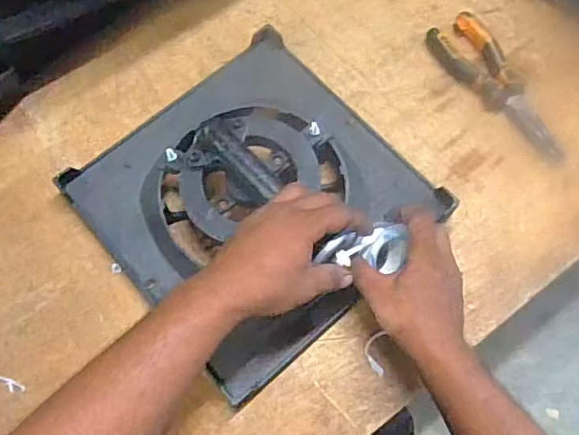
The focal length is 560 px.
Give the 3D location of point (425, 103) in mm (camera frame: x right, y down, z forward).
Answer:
(157, -131, 645)

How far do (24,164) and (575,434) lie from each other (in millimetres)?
1321

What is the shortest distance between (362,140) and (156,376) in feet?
1.157

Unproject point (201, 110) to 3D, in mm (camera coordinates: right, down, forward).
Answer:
(-99, -120, 627)

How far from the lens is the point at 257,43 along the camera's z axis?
2.126 feet

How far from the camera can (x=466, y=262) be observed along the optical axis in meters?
0.586

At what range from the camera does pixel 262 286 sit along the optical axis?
0.415 meters

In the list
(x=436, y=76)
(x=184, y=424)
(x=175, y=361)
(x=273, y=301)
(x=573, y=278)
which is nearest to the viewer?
(x=175, y=361)

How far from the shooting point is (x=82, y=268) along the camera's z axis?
1.907 feet

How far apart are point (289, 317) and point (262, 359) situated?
0.159 ft

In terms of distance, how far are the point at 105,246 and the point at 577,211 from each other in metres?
0.498

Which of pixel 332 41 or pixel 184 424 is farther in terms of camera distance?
pixel 332 41

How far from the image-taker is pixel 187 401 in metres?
0.539

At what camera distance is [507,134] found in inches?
24.75

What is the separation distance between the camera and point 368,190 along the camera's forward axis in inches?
23.19

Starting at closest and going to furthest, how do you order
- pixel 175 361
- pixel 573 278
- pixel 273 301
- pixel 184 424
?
pixel 175 361 → pixel 273 301 → pixel 184 424 → pixel 573 278

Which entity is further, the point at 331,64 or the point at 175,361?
the point at 331,64

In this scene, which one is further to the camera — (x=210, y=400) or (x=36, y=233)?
(x=36, y=233)

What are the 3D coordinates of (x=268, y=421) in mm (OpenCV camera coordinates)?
(-20, 193, 531)

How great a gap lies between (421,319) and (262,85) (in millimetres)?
320

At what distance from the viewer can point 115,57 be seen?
0.670 metres

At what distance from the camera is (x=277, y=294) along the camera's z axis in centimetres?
42.1

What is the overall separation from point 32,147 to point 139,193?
0.145m
